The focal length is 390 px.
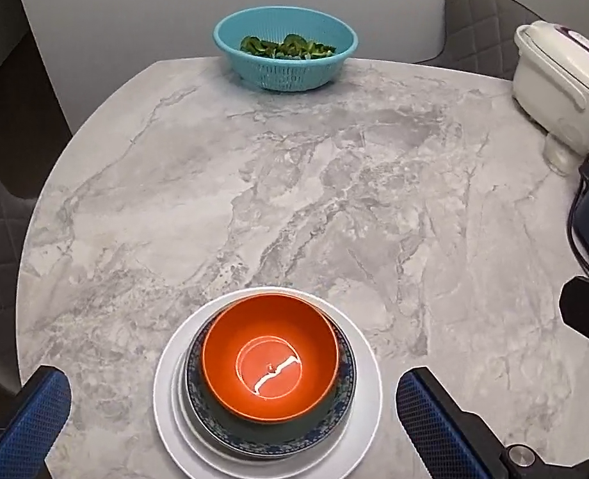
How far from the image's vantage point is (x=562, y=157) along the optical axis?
0.600 m

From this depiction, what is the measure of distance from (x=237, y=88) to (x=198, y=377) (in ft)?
1.649

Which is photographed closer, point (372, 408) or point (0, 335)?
point (372, 408)

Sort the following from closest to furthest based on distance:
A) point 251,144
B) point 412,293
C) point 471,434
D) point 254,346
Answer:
point 471,434, point 254,346, point 412,293, point 251,144

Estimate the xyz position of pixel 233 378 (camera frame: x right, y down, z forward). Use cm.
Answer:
(-4.9, 11.6, 31.3)

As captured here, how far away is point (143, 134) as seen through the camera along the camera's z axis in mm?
562

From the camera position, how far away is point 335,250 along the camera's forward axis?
1.520 ft

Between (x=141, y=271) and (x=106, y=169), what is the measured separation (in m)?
0.189

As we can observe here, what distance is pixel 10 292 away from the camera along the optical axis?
1.957 ft

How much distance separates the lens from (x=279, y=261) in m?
0.448

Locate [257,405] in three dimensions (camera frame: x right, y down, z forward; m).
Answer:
(-0.028, 0.134, 0.298)

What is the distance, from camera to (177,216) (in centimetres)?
47.4

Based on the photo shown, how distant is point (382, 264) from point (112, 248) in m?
0.323

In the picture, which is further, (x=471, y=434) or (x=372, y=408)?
(x=372, y=408)

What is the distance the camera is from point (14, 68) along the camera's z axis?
202.7 centimetres

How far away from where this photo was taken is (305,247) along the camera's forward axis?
0.463 m

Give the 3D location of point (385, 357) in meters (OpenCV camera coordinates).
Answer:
(0.098, 0.121, 0.393)

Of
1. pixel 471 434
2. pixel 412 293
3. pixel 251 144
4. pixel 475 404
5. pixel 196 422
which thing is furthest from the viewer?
pixel 251 144

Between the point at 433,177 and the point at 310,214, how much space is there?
204mm

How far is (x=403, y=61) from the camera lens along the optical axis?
3.871ft

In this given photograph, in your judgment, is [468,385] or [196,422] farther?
[468,385]

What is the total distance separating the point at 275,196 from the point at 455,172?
11.10 inches

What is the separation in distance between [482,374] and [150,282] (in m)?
0.388
